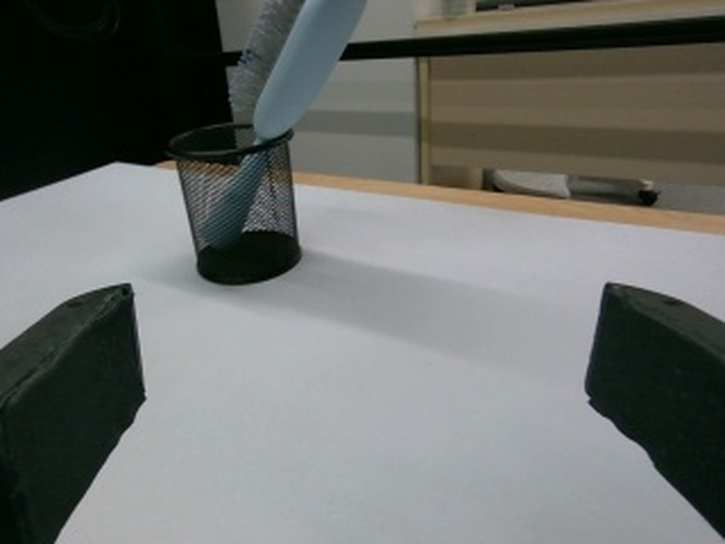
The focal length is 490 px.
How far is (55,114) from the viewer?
1.317 m

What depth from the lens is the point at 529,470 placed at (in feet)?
0.650

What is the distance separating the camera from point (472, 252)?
1.218ft

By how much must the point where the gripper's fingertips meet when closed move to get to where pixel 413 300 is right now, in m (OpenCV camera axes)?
(0.033, 0.012, 0.205)

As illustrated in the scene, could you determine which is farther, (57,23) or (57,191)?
(57,23)

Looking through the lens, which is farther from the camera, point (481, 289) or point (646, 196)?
point (646, 196)

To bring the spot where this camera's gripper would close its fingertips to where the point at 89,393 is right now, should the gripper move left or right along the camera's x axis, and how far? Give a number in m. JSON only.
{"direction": "left", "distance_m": 0.040}

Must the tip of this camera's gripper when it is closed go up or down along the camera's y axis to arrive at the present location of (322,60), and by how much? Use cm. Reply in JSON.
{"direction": "up", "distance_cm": 12.5}

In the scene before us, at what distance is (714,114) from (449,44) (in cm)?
63.2

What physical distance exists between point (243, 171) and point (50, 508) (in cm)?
27.1

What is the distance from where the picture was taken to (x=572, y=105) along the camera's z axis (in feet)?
4.333

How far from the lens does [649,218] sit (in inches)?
17.79

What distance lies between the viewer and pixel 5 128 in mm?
1212

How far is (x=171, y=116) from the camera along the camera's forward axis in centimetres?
151.5

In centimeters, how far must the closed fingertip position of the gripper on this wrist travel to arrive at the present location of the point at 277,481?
12.1

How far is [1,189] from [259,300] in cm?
128.7

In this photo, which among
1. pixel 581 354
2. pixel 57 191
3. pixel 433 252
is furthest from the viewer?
pixel 57 191

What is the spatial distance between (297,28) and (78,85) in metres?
1.418

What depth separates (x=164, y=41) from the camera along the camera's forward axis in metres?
1.410

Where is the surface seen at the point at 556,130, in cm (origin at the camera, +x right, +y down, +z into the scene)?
(51.7, -38.1, 136.7)

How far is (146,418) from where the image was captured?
0.233 meters

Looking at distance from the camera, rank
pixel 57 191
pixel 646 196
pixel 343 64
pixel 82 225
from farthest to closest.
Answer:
1. pixel 646 196
2. pixel 343 64
3. pixel 57 191
4. pixel 82 225

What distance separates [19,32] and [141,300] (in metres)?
1.312

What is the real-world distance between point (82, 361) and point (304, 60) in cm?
23.6

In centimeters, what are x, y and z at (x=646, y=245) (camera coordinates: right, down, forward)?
(19.8, -1.8, 36.1)

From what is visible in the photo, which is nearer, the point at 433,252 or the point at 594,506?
the point at 594,506

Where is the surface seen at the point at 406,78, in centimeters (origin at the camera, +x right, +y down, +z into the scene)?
(12.9, -57.6, 147.8)
